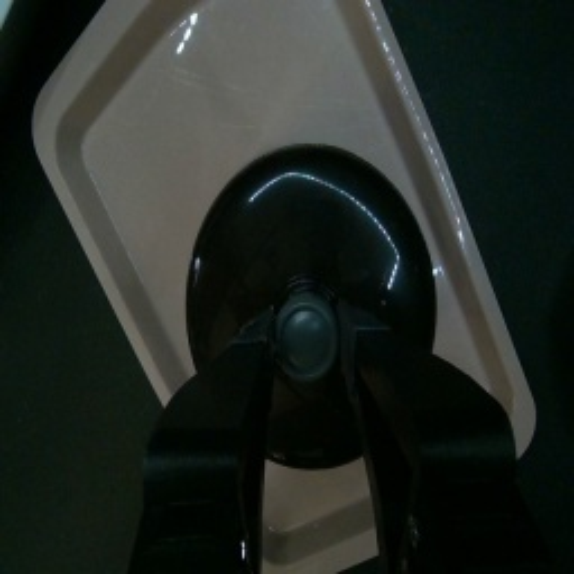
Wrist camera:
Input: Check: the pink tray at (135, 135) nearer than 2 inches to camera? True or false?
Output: false
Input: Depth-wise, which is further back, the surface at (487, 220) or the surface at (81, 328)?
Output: the surface at (81, 328)
